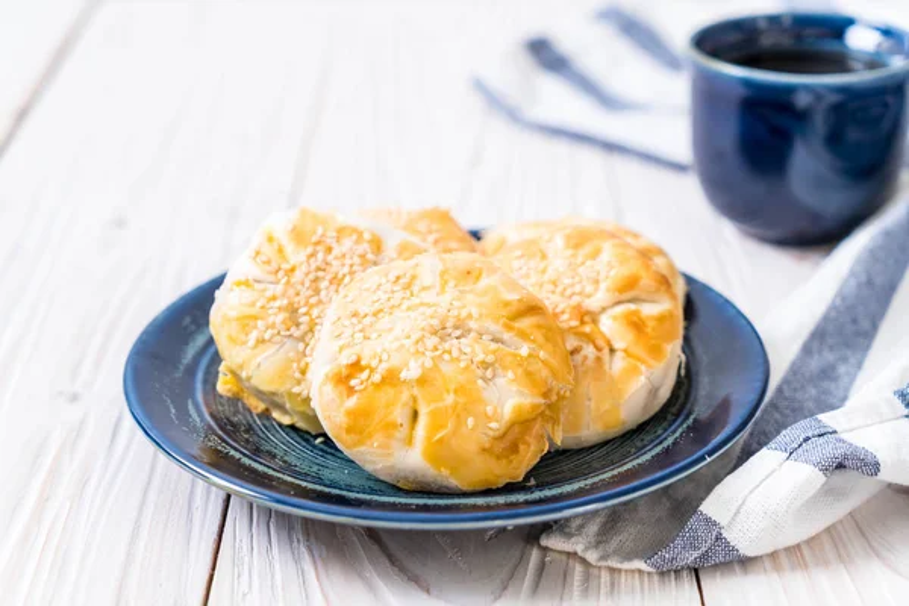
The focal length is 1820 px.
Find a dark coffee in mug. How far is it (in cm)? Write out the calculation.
Location: (808, 61)
Opposite edges: (723, 58), (887, 64)
Apparent size = √((887 - 723)² + (64 - 58)²) = 164 px
Real size ≈ 6.1 cm
Depth = focal length · real size / apparent size = 1820 · 6.1 / 164 = 67.7 cm
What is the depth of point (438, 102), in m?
0.848
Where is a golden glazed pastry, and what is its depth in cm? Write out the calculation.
Location: (440, 374)
Opposite edges: (318, 344), (561, 402)
Apparent size = √((561 - 318)² + (402 - 344)²) = 250 px
Real size ≈ 6.5 cm
Depth = focal length · real size / apparent size = 1820 · 6.5 / 250 = 47.3 cm
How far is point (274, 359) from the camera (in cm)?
50.2
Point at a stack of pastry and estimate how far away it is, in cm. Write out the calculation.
Location: (447, 341)
Opposite edges: (211, 327), (679, 346)
Apparent size = √((679 - 211)² + (346 - 327)²) = 468 px
Real size ≈ 12.8 cm
Depth = focal length · real size / apparent size = 1820 · 12.8 / 468 = 49.8 cm
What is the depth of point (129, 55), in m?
0.910
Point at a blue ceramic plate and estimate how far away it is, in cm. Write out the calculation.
Location: (365, 499)
Opposite edges: (143, 431), (747, 426)
Apparent size = √((747 - 143)² + (431 - 426)²) = 604 px
Real size ≈ 16.5 cm
Depth = focal length · real size / apparent size = 1820 · 16.5 / 604 = 49.7 cm
